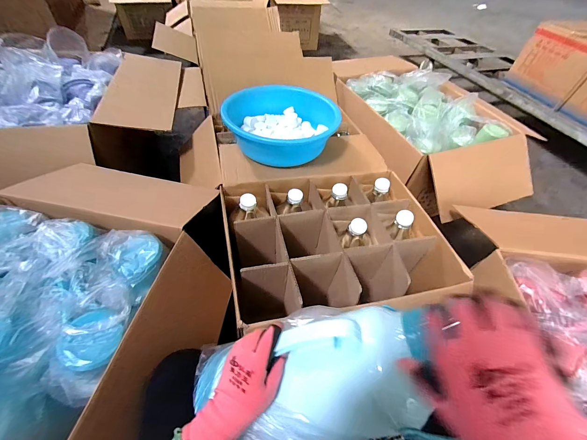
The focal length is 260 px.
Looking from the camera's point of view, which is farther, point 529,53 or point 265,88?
point 529,53

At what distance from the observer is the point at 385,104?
109.4 cm

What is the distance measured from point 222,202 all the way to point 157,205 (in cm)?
41.1

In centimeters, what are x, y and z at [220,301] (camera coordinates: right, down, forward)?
(-19.4, 21.7, 69.2)

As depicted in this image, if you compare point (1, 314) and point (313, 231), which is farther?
point (313, 231)

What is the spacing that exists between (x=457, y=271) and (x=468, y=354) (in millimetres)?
599

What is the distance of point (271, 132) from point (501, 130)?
2.963ft

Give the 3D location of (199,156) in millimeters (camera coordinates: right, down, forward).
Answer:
(-355, -240, 983)

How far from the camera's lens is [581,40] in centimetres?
138.4

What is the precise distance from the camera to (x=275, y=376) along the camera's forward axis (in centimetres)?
33.0

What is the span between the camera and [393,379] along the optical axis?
0.962ft

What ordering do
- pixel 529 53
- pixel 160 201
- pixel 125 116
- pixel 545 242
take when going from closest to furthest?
pixel 545 242
pixel 160 201
pixel 125 116
pixel 529 53

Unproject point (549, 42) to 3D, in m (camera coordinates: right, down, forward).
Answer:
(1.473, -1.021, 1.501)

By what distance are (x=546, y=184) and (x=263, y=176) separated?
174.1 centimetres

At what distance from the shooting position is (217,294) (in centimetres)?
68.2

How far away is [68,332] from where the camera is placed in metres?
0.438

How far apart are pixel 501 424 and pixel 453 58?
103.71 inches

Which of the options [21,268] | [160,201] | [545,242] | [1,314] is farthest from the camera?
[160,201]

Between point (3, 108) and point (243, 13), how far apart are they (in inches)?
53.70

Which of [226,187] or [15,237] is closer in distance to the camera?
[15,237]

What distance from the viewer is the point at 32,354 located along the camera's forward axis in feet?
1.521

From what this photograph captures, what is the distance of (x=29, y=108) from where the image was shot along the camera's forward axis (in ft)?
2.888

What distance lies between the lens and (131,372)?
464 millimetres
